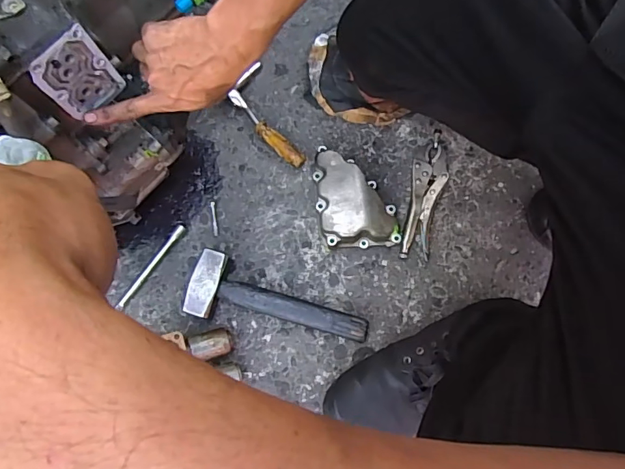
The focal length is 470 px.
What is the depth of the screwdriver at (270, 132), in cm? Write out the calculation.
Edges: (228, 93), (301, 166)
True size parallel to the image plane ≈ 15.7 cm
Size in pixels = √((301 − 228)² + (166 − 93)²) = 103 px
Distance = focal length × true size / size in pixels = 470 × 15.7 / 103 = 71.6 cm
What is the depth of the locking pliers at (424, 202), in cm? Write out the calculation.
Edges: (441, 131), (423, 257)
True size parallel to the image plane ≈ 18.4 cm
Size in pixels = √((441 − 423)² + (257 − 131)²) = 127 px
Distance = focal length × true size / size in pixels = 470 × 18.4 / 127 = 68.1 cm
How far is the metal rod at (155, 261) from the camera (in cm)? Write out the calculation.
Edges: (184, 224), (118, 310)
True size parallel to the image plane ≈ 15.7 cm
Size in pixels = √((184 − 118)² + (310 − 224)²) = 108 px
Distance = focal length × true size / size in pixels = 470 × 15.7 / 108 = 68.3 cm
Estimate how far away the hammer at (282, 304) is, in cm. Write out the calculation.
Edges: (190, 278), (367, 337)
True size parallel to the image plane ≈ 25.6 cm
Size in pixels = √((367 − 190)² + (337 − 278)²) = 187 px
Distance = focal length × true size / size in pixels = 470 × 25.6 / 187 = 64.3 cm
